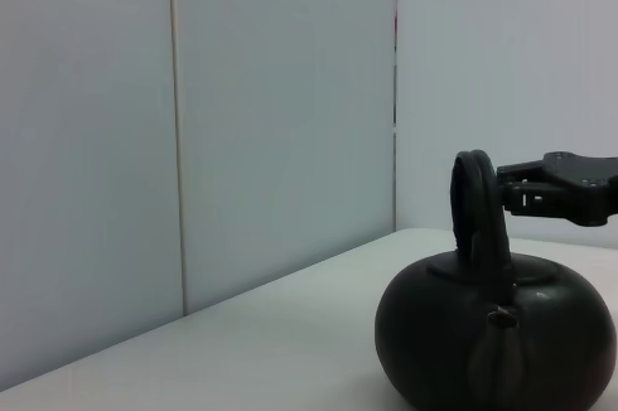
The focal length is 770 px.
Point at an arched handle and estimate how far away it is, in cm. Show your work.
Location: (478, 222)
Edge pixels: (465, 151), (492, 299)
Size in pixels = sqrt((492 - 465)^2 + (299 - 151)^2) = 150 px
True size: about 8.1 cm
Depth = focal length * true size / size in pixels = 770 * 8.1 / 150 = 41.6 cm
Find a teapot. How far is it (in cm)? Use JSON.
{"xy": [498, 339], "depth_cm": 38.7}
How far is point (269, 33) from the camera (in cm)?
70.9
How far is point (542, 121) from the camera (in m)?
0.819
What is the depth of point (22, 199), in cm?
52.1
